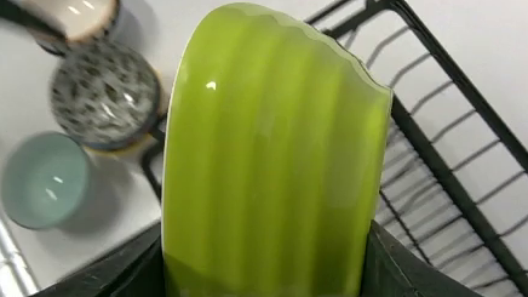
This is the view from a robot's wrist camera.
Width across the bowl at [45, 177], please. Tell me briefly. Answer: Something like 0.111 metres.
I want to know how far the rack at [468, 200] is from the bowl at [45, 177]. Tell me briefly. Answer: ~0.483 metres
